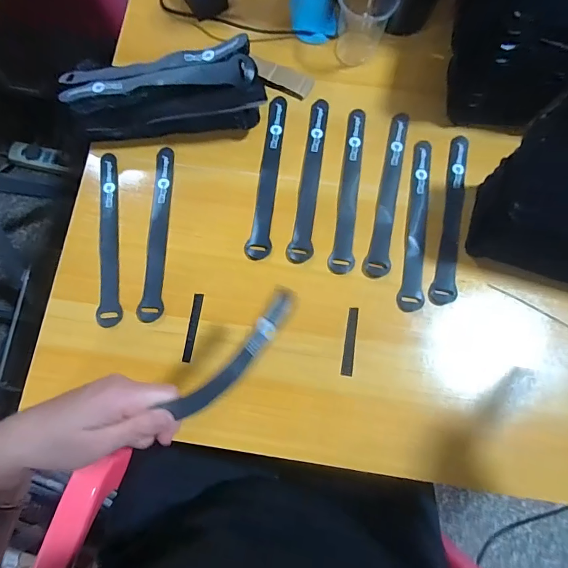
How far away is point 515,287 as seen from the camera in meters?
0.428

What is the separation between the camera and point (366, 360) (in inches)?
15.15

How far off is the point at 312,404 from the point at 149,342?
0.181m

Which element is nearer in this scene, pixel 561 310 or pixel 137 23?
pixel 561 310

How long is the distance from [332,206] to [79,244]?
28.5cm

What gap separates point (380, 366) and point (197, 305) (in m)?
0.199

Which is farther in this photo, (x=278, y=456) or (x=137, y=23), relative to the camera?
(x=137, y=23)

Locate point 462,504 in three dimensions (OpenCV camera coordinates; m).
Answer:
(0.404, 0.504, 0.835)

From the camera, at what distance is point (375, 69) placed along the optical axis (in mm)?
515

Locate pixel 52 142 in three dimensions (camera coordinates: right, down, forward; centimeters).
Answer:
(-65.9, -39.4, 107.2)

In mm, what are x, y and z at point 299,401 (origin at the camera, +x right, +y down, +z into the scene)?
(15, 125, 383)

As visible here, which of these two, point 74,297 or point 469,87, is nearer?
point 74,297

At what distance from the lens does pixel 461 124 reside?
1.588 feet

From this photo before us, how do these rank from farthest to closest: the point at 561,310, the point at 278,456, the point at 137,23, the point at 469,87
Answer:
the point at 137,23 > the point at 469,87 > the point at 561,310 > the point at 278,456

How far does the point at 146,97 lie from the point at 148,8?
8.19 inches

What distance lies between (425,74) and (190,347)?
445 millimetres

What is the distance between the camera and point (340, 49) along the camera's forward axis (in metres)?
0.524

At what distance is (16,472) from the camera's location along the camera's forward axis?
0.778 feet

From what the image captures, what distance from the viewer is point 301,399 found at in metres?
0.384

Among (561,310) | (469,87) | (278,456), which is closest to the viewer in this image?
(278,456)

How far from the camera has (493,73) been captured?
1.481 feet

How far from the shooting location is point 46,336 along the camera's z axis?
375 millimetres

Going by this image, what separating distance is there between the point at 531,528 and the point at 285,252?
3.004 feet
